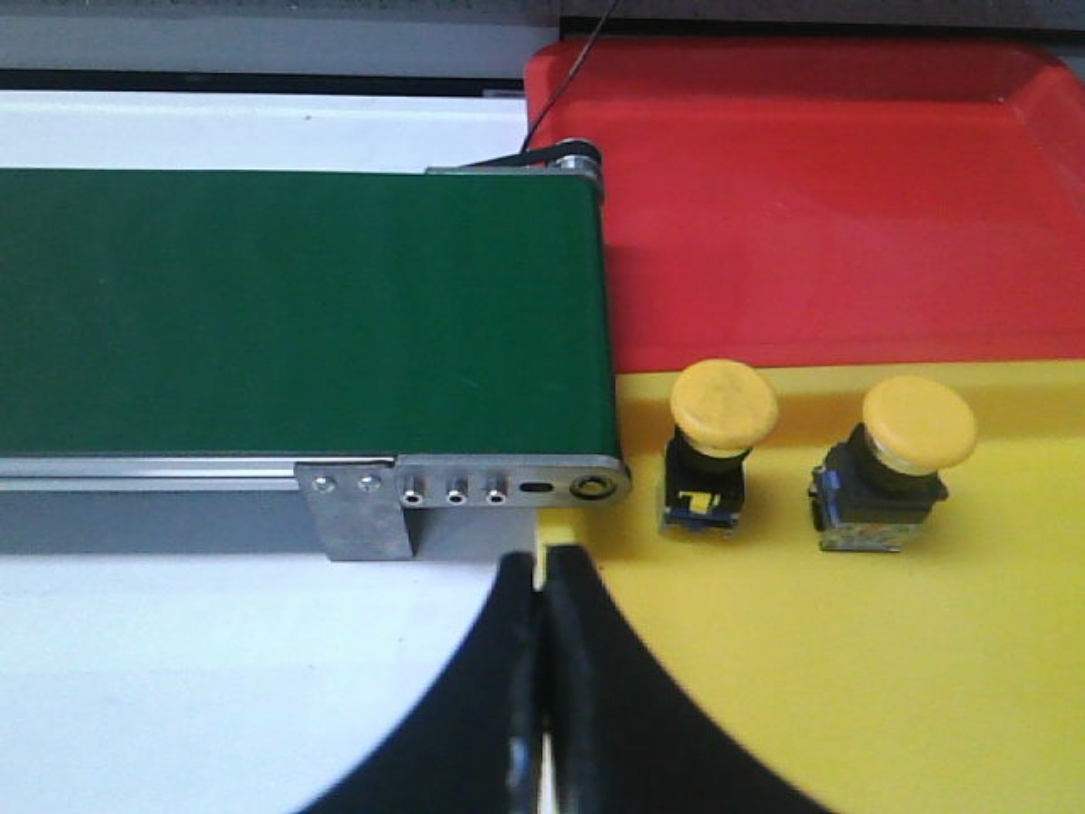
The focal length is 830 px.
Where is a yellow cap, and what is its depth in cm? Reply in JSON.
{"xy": [724, 407], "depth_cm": 28.6}
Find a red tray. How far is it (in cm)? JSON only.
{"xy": [826, 202], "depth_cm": 46.9}
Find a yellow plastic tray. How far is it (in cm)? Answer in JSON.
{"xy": [909, 682], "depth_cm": 30.5}
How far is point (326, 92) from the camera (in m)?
0.529
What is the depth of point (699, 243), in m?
0.448
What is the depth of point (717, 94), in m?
0.514
